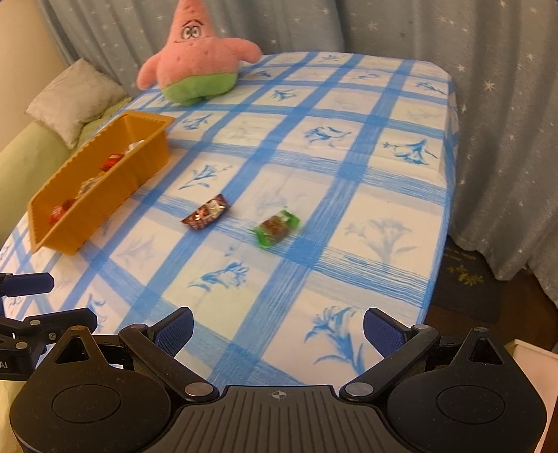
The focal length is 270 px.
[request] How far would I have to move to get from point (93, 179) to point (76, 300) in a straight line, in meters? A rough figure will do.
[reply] The distance is about 0.23 meters.
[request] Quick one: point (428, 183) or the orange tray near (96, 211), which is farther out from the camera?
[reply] I think the orange tray near (96, 211).
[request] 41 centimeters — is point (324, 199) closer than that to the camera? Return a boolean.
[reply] true
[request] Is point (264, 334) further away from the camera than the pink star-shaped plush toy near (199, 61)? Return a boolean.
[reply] false
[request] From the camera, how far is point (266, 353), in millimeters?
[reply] Somewhere near 186 millimeters.
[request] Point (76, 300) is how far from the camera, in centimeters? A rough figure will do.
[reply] Close to 26 centimeters.
